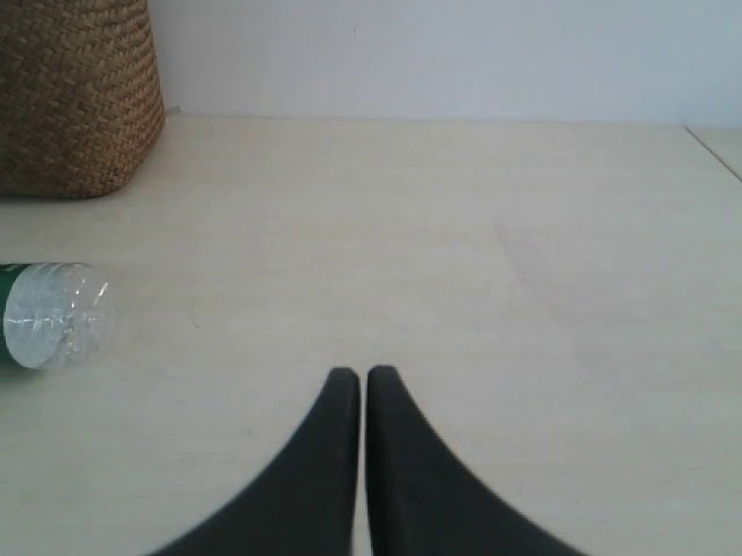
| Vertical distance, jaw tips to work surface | 7 inches |
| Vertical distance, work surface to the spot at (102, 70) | 4 inches |
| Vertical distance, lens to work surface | 10 inches |
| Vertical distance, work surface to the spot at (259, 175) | 0 inches |
